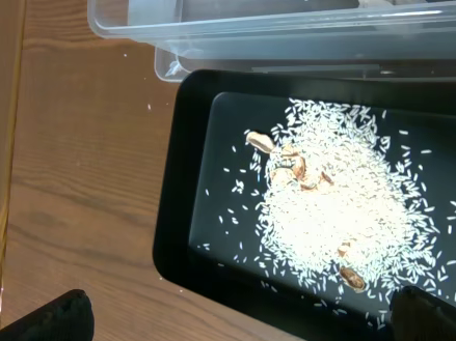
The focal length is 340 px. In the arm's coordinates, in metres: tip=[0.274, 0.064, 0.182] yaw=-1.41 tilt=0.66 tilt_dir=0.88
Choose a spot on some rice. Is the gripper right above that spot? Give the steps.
Rice: at (329, 207)
Going straight down, the gripper lands at: (347, 235)
Error right in the picture ≈ -0.014 m
Error up in the picture ≈ 0.021 m
Picture right, in the arm's axes = (cos(yaw), sin(yaw)) = (cos(-1.41), sin(-1.41)) = (0.160, -0.987)
Picture up, in the arm's axes = (-sin(yaw), cos(yaw)) = (0.987, 0.160)
Move = error right × picture right + error up × picture up = -0.014 × (0.160, -0.987) + 0.021 × (0.987, 0.160) = (0.018, 0.017) m
New position = tip + move = (0.274, 0.064) + (0.018, 0.017) = (0.292, 0.081) m
Distance to move = √(0.018² + 0.017²) = 0.025 m
Lined up (within 0.02 m)? 0.025 ≥ 0.02, so no
